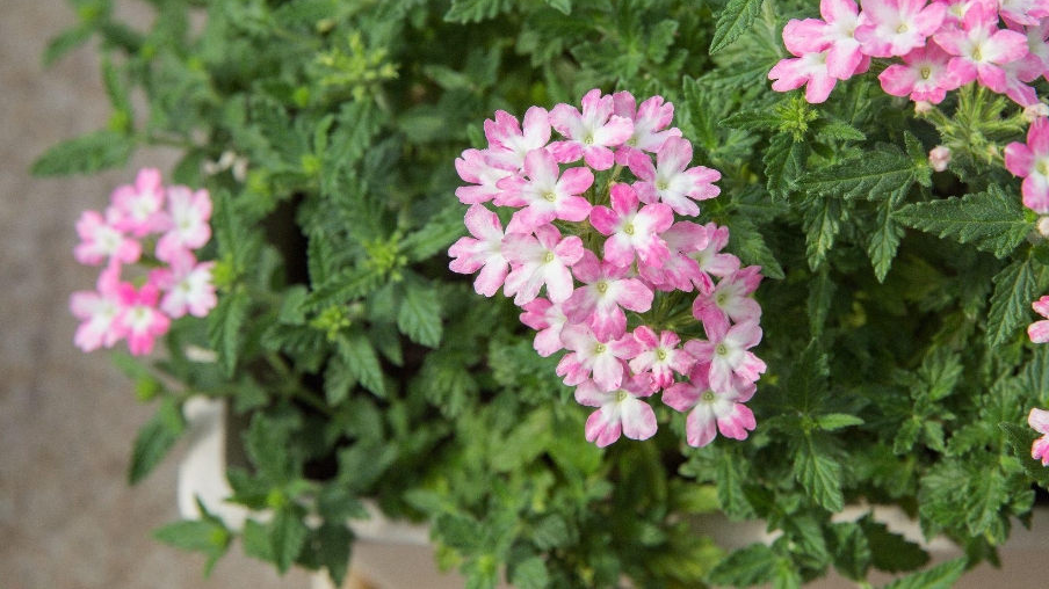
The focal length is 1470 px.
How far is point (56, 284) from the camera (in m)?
0.495
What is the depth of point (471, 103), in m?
0.344
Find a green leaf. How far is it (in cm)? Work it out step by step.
Location: (972, 220)
Endpoints: (895, 213), (1034, 225)
Span in pixels = √((1034 − 895)² + (225 − 213)²) = 140 px
Physical span ≈ 2.5 cm
Distance from the camera = focal length × physical span ÷ span in pixels = 1470 × 2.5 ÷ 140 = 26.2 cm
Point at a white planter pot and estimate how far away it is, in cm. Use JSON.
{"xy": [413, 551], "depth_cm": 36.6}
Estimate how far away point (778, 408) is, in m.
0.296
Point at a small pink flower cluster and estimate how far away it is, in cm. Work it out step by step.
Location: (616, 263)
Endpoints: (504, 111), (731, 436)
Span in pixels = √((731 − 504)² + (436 − 111)²) = 396 px
Physical span ≈ 7.0 cm
Distance from the camera = focal length × physical span ÷ span in pixels = 1470 × 7.0 ÷ 396 = 26.0 cm
